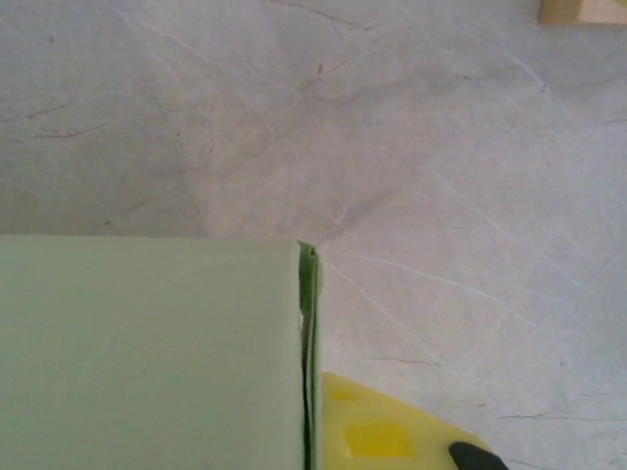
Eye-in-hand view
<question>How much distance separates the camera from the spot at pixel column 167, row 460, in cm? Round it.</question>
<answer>about 5 centimetres</answer>
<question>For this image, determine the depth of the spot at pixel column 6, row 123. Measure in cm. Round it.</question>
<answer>about 10 centimetres</answer>
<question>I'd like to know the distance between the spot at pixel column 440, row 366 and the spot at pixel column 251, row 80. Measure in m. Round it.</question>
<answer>about 0.10 metres</answer>
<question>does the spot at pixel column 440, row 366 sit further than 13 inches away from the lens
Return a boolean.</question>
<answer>false</answer>
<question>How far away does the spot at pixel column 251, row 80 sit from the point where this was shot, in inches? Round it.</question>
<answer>about 4 inches</answer>
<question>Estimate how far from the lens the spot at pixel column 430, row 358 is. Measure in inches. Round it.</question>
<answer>about 6 inches</answer>
